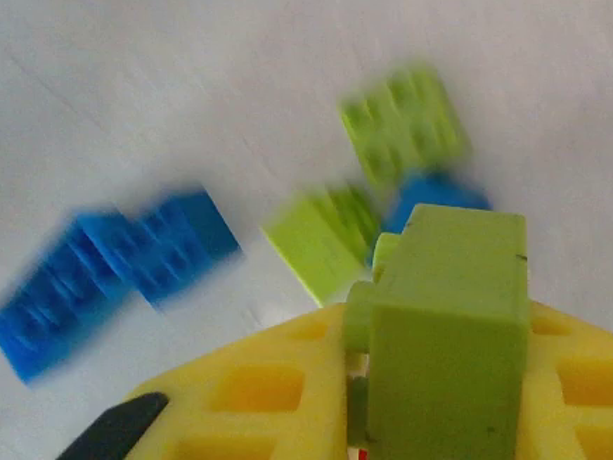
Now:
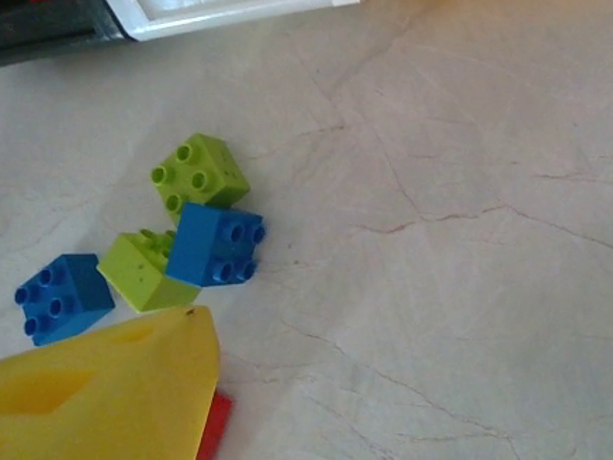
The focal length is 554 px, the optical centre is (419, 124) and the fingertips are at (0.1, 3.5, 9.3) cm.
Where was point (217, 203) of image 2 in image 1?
[434, 172]
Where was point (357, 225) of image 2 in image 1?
out of view
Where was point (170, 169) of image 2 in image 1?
[375, 111]
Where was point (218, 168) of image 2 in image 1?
[448, 123]
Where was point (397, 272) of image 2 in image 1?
out of view
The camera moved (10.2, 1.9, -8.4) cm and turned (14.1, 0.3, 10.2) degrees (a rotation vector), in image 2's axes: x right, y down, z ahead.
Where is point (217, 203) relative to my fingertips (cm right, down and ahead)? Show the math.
Same point in image 1: (434, 172)
Lens distortion: small
Corrected for the turn = (434, 172) rotated by (-14.1, -0.3, -10.2) degrees = (453, 311)
Disparity in x = 453 − 217 = 236 px
Pixels from centre = 453 − 419 = 34 px
Depth = (focal length × move right − pixels from centre × move ahead) / disparity = (554 × 10.2 − 34 × (-8.4)) / 236 = (5650.8 − (-285.6)) / 236 = 5936.4 / 236 = 25.2 cm
Right of the camera = (x − centre x) × depth / focal length = (217 − 419) × 25.2 / 554 = -9.2 cm
Down from the camera = (y − centre y) × depth / focal length = (203 − 124) × 25.2 / 554 = 3.6 cm
Offset = (right, down, depth) − fingertips = (-9.2, 3.6, 25.2) − (0.1, 3.5, 9.3) = (-9.3, 0.1, 15.9) cm
Between the fingers? no
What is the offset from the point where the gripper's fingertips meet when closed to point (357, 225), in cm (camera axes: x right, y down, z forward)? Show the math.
Same point in image 1: out of view, so can't triangulate
Estimated depth ≈ 24.1 cm
Right of the camera = (x − centre x) × depth / focal length = (357 − 419) × 24.1 / 554 = -2.7 cm
Down from the camera = (y − centre y) × depth / focal length = (225 − 124) × 24.1 / 554 = 4.4 cm
Offset = (right, down, depth) − fingertips = (-2.7, 4.4, 24.1) − (0.1, 3.5, 9.3) = (-2.8, 0.9, 14.8) cm
Between the fingers? no
